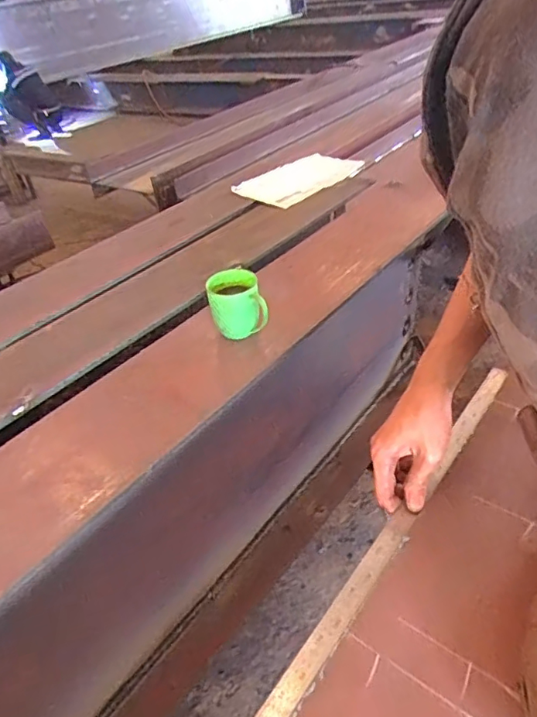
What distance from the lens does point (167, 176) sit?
102.78 inches

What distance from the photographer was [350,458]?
1.248 m

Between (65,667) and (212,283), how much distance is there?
609 mm

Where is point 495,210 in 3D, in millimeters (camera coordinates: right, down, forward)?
(74, -48, 175)

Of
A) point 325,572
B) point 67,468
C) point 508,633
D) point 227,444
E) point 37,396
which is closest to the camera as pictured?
point 508,633

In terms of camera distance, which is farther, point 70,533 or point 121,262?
point 121,262

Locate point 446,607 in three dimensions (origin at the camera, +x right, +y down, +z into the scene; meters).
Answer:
(0.149, 0.209, 0.448)

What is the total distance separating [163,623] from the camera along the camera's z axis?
95.0cm

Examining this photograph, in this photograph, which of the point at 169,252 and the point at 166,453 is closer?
the point at 166,453

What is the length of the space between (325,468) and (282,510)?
14.9 cm

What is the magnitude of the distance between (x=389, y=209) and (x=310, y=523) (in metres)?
0.681

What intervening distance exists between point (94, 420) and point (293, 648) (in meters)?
1.003

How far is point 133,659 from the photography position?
2.998 ft

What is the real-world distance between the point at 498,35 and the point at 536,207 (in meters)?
0.053

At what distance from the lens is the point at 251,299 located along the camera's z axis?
75.5 centimetres

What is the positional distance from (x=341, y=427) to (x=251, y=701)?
678 mm

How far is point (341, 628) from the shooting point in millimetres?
441

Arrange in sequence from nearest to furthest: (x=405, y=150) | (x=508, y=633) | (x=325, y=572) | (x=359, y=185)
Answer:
(x=508, y=633)
(x=359, y=185)
(x=325, y=572)
(x=405, y=150)

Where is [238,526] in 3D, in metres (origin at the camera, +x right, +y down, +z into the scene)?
(-0.059, 0.334, 1.059)

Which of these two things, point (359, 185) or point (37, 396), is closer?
point (37, 396)

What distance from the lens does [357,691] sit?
15.73 inches

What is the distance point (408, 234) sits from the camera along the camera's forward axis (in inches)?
40.69

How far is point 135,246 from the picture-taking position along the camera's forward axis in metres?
1.120
